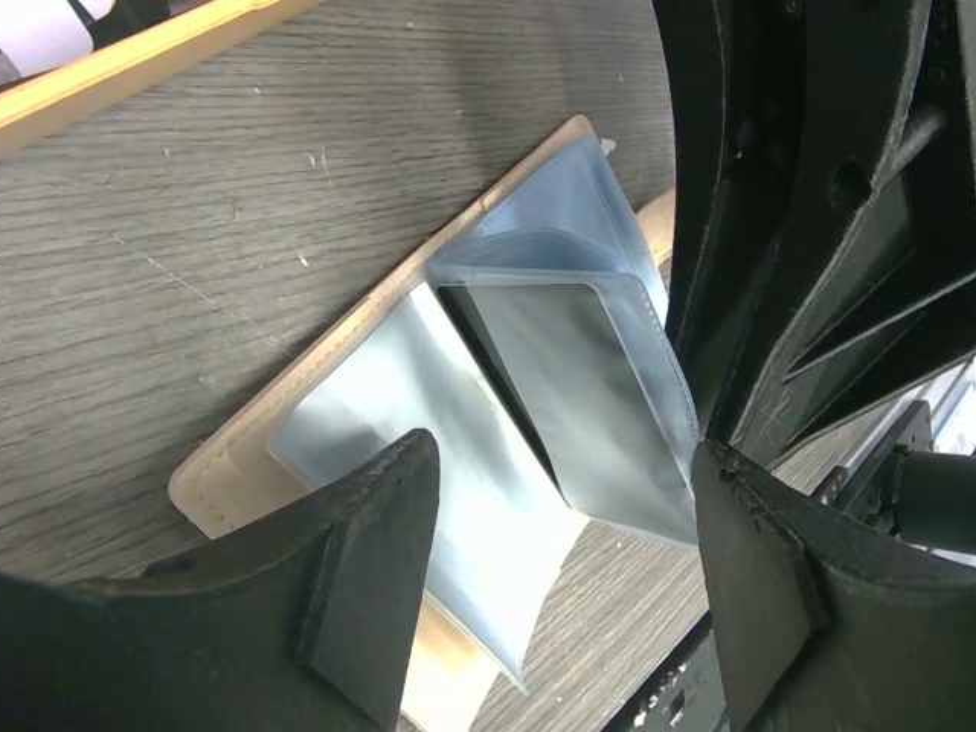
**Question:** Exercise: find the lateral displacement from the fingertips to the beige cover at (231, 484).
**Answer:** Left by 67 millimeters

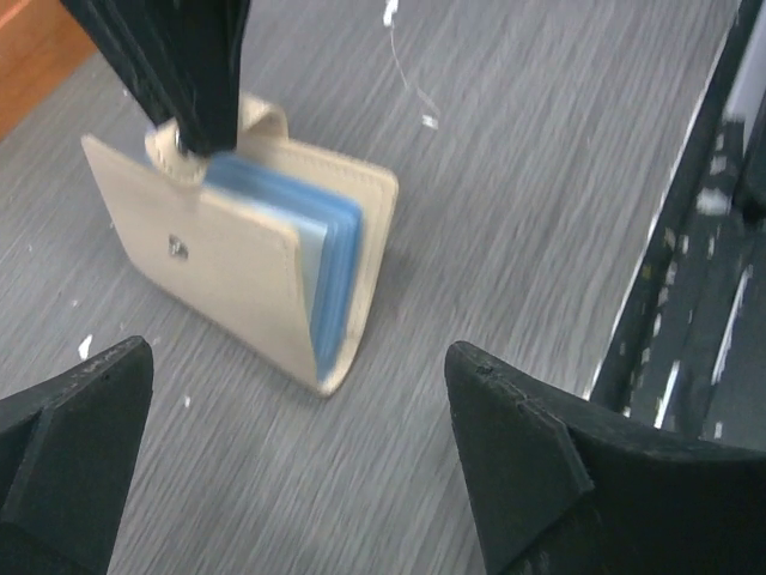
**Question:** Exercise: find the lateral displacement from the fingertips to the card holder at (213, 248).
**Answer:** Left by 26 millimeters

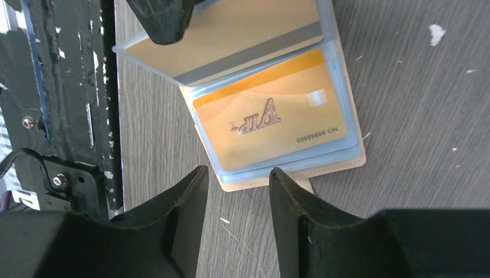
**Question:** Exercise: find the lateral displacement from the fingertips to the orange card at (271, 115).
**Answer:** Right by 21 millimeters

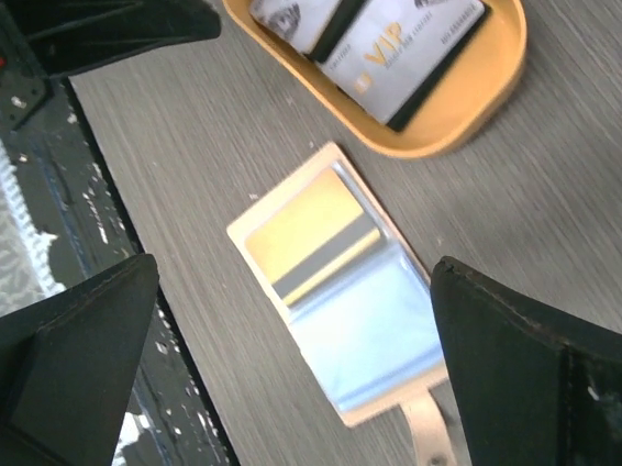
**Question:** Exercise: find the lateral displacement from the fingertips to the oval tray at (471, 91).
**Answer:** Right by 100 millimeters

